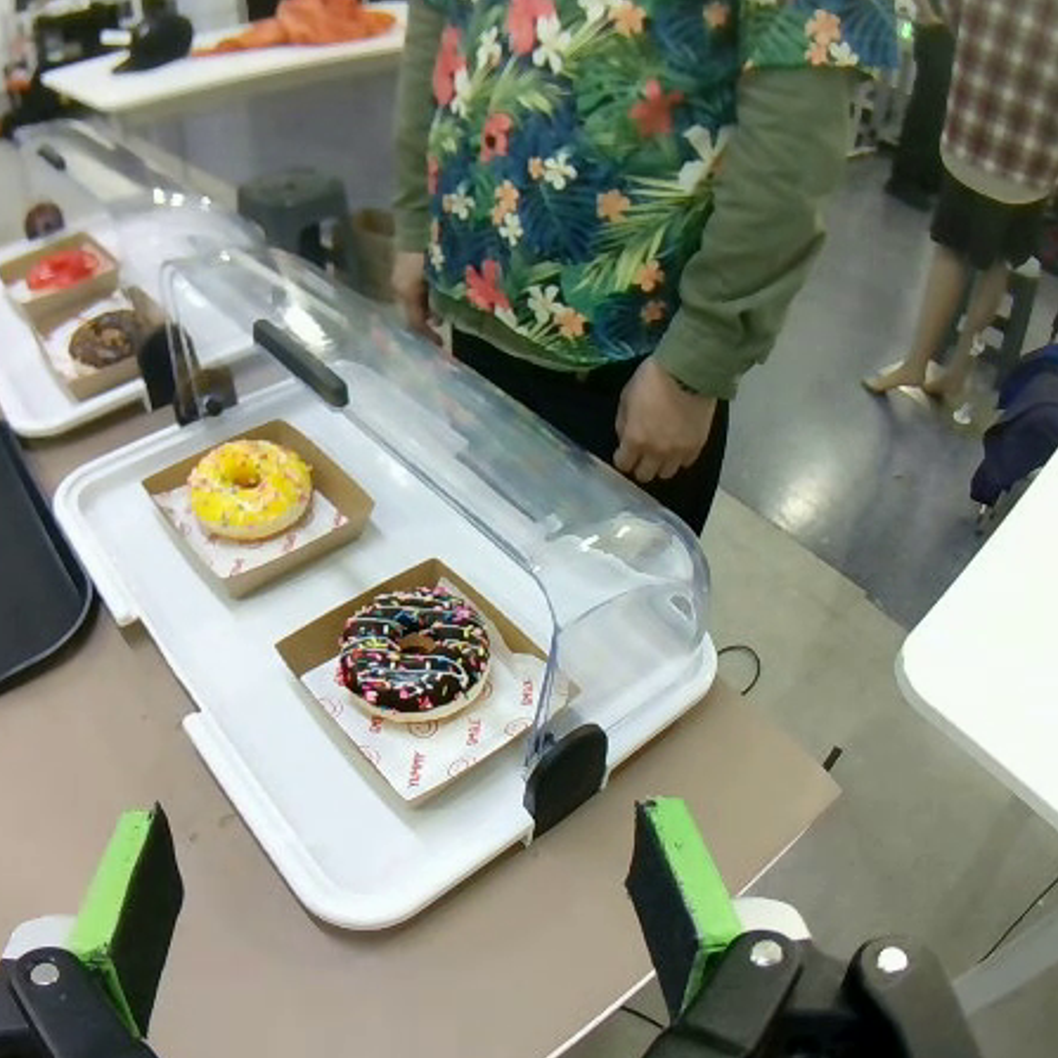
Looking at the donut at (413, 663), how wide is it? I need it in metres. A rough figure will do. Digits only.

0.09

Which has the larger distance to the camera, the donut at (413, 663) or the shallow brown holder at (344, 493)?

shallow brown holder

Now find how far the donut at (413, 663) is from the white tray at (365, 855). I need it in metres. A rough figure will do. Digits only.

0.12

